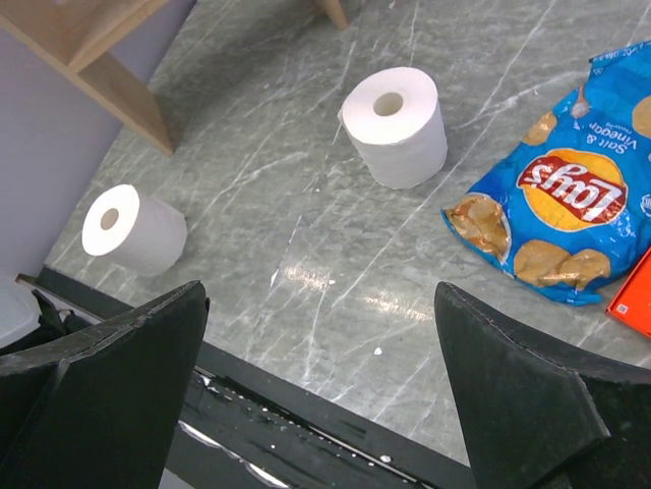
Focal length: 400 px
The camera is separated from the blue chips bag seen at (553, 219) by 42.3 cm.
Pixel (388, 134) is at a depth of 44.6 cm.
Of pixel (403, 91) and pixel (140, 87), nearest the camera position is pixel (403, 91).
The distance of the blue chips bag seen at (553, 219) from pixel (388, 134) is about 20.0 cm.
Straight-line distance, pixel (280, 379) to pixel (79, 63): 51.6 cm.
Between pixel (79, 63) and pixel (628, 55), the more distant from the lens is pixel (79, 63).
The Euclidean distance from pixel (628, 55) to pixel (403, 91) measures 25.7 cm.
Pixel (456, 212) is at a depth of 45.6 cm.
